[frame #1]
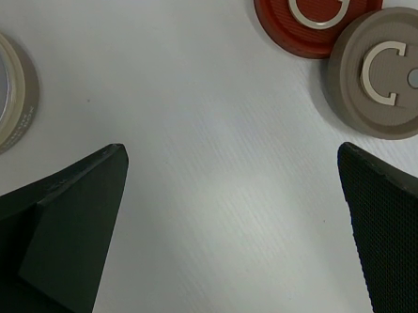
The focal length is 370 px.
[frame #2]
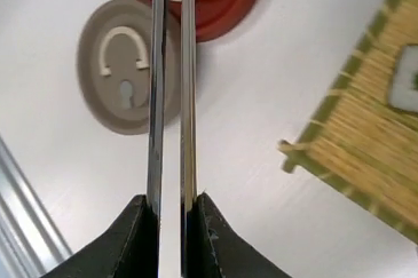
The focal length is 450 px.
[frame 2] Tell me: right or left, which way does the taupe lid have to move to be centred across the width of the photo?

right

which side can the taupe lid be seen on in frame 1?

right

